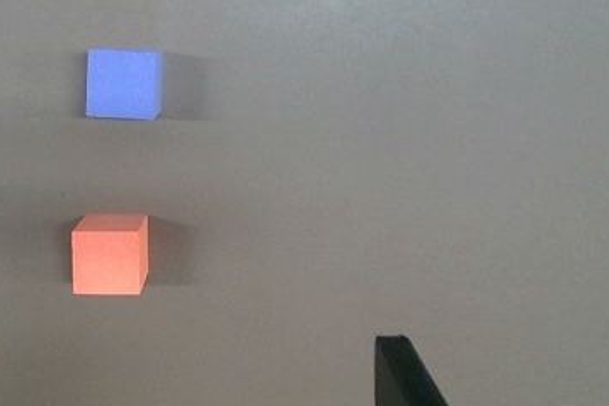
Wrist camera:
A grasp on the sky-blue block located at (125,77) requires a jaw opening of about 6.5 centimeters.
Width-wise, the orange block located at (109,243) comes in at 6.9 centimeters.
